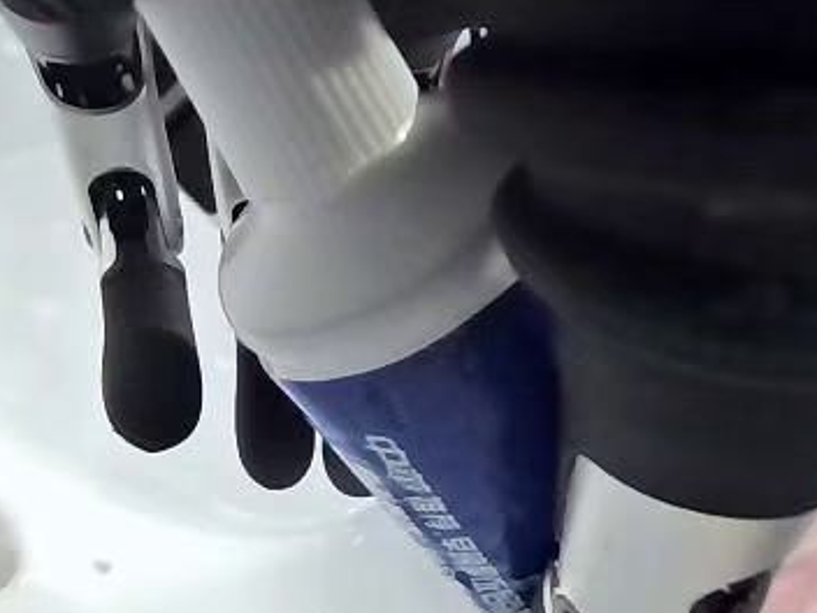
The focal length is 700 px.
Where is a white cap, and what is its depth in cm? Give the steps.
Location: (295, 77)
Edges: (195, 106), (367, 0)
Size in the image = √((367 - 195)² + (106 - 0)²) = 202 px
Physical size ≈ 1.9 cm
Depth = focal length × physical size / size in the image = 700 × 1.9 / 202 = 6.6 cm
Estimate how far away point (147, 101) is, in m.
0.12
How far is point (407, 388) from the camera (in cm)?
7.1
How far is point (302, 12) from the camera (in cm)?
6.0
